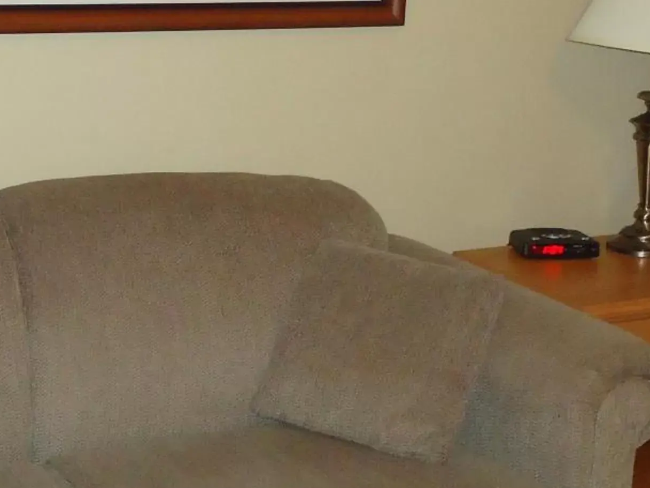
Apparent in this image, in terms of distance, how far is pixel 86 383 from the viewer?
8.81 ft

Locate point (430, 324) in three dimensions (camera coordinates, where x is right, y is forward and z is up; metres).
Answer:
(0.20, 2.73, -0.15)

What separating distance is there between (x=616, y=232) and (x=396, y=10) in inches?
37.9

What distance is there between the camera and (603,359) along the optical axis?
2617 millimetres

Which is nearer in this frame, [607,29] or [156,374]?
[156,374]

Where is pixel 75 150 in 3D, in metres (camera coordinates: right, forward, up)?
(-0.53, 3.03, 0.20)

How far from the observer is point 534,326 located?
2.76 metres

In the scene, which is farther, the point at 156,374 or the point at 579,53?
the point at 579,53

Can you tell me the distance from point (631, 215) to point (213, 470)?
68.4 inches

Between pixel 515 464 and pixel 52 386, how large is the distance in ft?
2.85

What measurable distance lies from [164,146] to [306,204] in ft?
1.17

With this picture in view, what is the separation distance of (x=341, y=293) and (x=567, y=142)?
1.10 m

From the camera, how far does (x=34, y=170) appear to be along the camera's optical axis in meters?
3.00

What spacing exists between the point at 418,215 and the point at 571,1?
67 cm

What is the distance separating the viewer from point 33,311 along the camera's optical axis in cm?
268

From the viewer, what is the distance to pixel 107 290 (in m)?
2.73

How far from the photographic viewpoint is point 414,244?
317 cm

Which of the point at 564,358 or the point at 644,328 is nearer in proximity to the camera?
the point at 564,358

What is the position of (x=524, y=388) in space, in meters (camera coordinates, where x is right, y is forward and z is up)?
(0.36, 2.67, -0.26)

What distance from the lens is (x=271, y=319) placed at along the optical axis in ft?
9.41

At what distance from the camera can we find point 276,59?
10.6 ft
